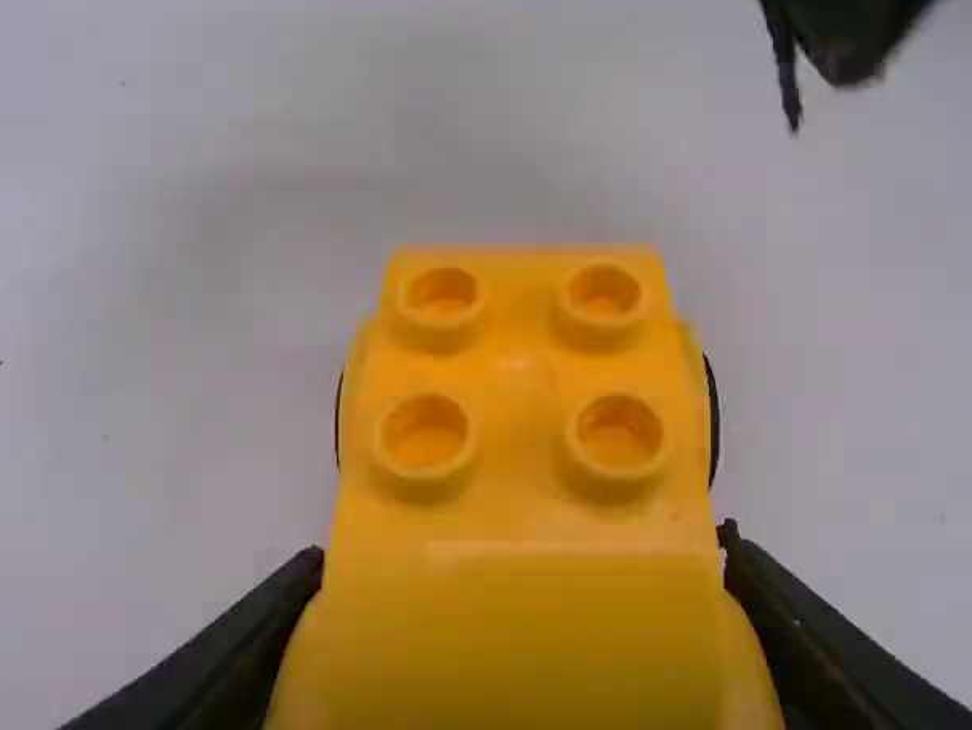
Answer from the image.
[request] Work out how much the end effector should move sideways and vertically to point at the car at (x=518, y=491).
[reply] You'd go 1 mm left and 38 mm up.
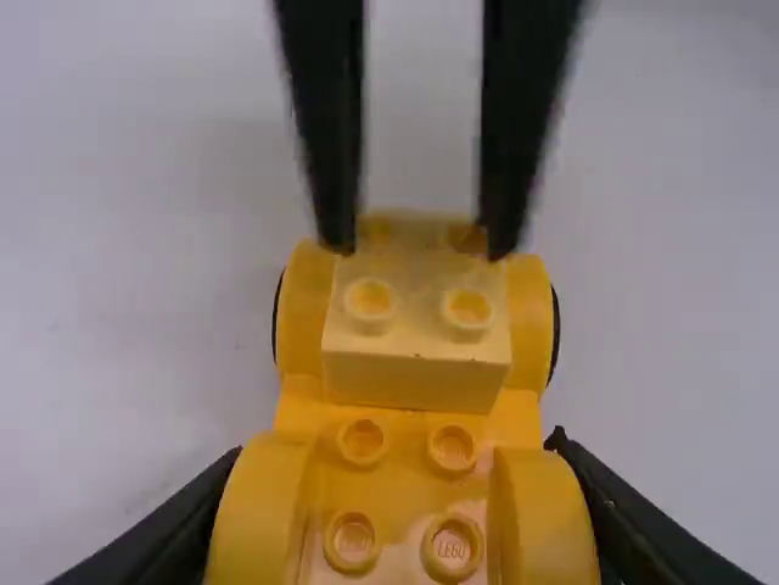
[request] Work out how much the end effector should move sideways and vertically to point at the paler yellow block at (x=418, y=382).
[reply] You'd go 3 mm right and 22 mm up.
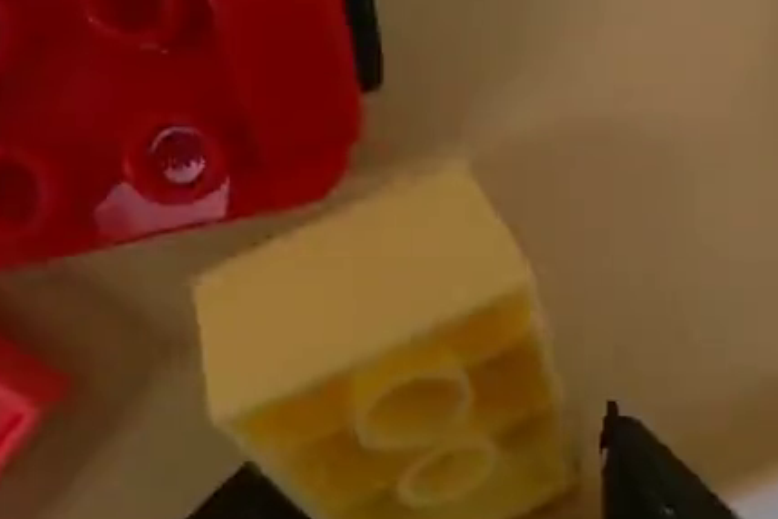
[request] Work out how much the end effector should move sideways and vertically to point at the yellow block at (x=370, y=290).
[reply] You'd go 9 mm left and 35 mm up.
